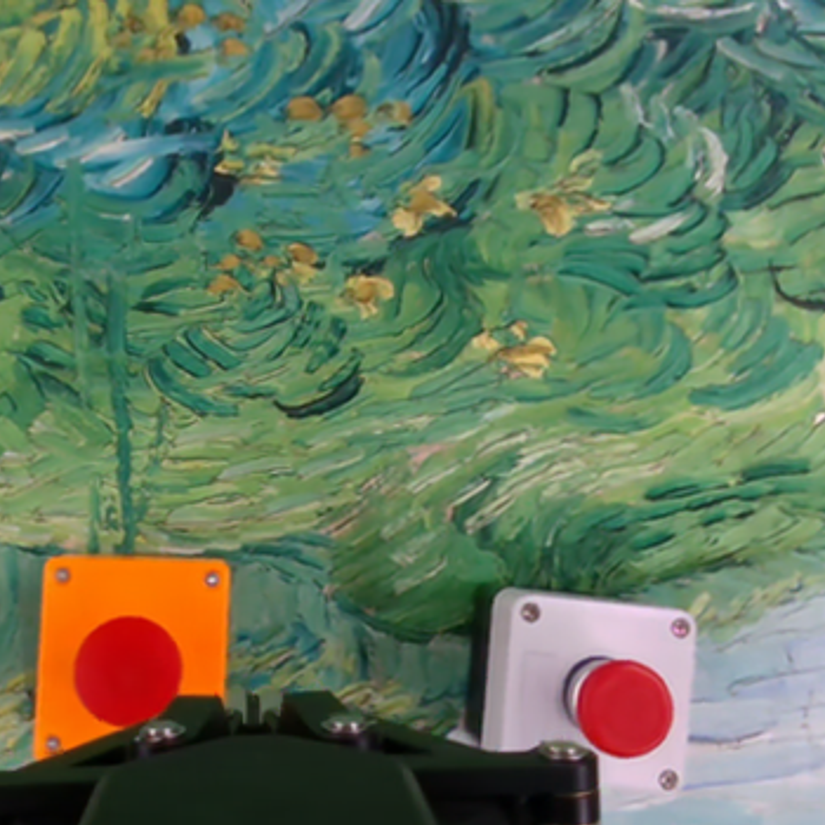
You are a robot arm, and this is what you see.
Input: Width of the small red cap at (x=625, y=708) please.
Output: 3.4 centimetres.
Input: What's the depth to the orange box at (x=135, y=639)?
Output: 39.3 centimetres.
